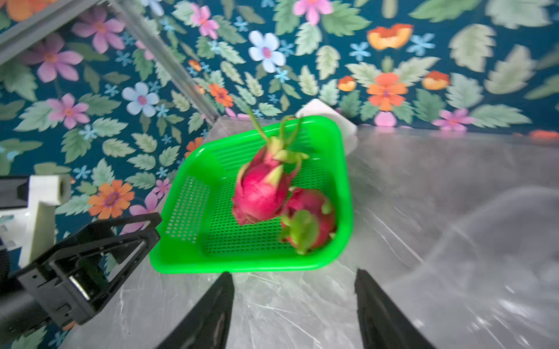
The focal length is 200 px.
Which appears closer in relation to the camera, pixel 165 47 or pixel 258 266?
pixel 258 266

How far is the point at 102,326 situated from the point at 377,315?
0.63 metres

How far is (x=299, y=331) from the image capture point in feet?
1.00

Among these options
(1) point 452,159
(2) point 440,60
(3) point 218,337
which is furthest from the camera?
(1) point 452,159

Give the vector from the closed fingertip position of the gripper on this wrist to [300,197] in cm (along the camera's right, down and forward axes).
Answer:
(1.8, -1.2, 19.6)

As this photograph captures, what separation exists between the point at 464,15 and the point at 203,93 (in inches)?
26.09

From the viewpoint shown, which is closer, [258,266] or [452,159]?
[258,266]

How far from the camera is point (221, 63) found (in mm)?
519

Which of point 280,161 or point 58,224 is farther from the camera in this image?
point 58,224

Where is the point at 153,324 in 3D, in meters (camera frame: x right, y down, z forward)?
(-0.271, 0.289, 0.391)

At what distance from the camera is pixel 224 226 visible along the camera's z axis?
17.64 inches

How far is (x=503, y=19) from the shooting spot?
0.820ft

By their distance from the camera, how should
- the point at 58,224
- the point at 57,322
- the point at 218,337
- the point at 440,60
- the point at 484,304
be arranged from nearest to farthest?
the point at 218,337
the point at 57,322
the point at 484,304
the point at 440,60
the point at 58,224

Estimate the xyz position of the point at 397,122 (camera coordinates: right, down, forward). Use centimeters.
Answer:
(24.2, -9.9, 43.5)

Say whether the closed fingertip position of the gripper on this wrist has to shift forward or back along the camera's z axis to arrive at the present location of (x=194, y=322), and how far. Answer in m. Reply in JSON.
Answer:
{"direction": "back", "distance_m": 0.024}

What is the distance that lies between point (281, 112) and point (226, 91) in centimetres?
18.8

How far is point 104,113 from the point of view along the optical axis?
0.50 metres

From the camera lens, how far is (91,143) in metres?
0.49

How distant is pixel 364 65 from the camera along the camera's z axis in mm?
371

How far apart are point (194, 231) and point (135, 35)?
502mm

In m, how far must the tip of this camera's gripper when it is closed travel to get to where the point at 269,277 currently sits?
0.30

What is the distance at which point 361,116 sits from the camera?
1.526 ft

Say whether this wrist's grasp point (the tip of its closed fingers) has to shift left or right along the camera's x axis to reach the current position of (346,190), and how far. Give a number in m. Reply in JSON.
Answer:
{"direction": "right", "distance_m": 0.085}

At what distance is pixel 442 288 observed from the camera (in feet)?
0.90

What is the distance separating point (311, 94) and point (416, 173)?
0.28 meters

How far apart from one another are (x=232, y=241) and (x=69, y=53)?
524mm

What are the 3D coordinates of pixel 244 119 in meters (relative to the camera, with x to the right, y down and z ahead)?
(-0.147, -0.159, 0.663)
